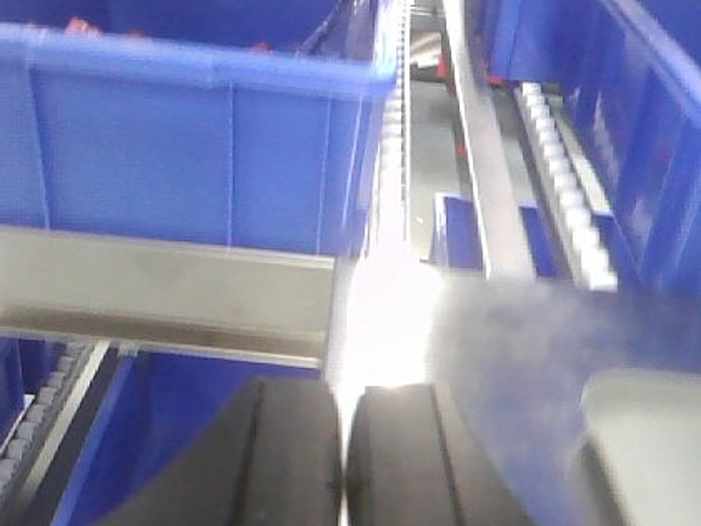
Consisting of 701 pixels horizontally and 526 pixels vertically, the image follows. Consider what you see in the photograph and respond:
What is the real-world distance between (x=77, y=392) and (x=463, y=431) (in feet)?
3.998

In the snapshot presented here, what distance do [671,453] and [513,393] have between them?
83 mm

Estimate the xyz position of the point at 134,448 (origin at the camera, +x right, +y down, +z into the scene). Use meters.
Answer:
(-0.295, 0.254, 1.136)

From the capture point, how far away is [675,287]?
0.620 metres

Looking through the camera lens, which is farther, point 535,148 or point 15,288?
point 535,148

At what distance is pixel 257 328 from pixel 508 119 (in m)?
0.485

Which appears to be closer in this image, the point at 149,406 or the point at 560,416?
the point at 560,416

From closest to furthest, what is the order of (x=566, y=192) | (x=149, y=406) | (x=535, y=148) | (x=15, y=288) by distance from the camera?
(x=15, y=288) < (x=566, y=192) < (x=535, y=148) < (x=149, y=406)

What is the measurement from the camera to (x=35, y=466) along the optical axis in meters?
1.150

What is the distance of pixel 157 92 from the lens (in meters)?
0.521

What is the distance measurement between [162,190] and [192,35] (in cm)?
43.7

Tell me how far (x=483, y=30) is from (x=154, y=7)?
0.394 m

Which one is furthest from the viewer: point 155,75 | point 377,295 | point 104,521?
point 377,295

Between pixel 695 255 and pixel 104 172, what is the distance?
0.422 meters

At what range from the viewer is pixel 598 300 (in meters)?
0.571

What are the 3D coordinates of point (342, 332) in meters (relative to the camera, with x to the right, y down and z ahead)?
(-0.005, 0.042, 0.500)

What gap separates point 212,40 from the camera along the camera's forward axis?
37.22 inches

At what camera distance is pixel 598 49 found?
0.803 metres

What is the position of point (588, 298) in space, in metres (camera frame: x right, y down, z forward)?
(0.161, 0.024, 0.570)

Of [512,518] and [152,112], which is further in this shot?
[152,112]

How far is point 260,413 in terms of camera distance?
108 millimetres

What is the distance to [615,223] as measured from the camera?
2.330 ft

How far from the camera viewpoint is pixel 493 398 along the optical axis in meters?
0.456
